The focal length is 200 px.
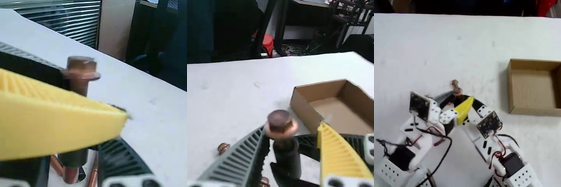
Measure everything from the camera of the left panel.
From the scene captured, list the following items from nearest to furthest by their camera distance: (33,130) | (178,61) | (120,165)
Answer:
(33,130), (120,165), (178,61)

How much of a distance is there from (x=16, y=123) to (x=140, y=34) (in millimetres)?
1912

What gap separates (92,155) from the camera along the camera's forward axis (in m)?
0.26

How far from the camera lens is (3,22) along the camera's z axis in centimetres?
60.2

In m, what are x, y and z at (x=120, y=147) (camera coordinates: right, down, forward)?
(0.013, 0.027, 0.102)

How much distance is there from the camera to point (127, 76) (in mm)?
458

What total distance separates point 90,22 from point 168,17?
81.9 centimetres

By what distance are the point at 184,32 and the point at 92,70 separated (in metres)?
0.48

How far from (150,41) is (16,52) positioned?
2.045 feet

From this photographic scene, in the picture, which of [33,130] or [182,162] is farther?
[182,162]

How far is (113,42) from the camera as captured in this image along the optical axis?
1652mm

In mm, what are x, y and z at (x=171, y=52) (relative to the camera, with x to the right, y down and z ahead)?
(204, -109, 549)

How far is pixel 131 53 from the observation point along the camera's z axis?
1.98 meters

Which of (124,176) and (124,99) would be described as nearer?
(124,176)

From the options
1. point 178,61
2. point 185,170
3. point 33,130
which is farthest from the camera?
point 178,61

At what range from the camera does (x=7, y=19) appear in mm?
626

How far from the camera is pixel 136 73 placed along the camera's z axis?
1.574 feet

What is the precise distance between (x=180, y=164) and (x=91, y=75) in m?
0.23

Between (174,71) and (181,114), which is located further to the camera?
(174,71)

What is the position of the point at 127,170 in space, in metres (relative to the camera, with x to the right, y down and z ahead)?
(0.014, 0.032, 0.086)

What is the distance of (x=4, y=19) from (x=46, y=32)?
14.8cm

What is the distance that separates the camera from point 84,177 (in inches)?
9.24

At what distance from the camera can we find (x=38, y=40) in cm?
53.6
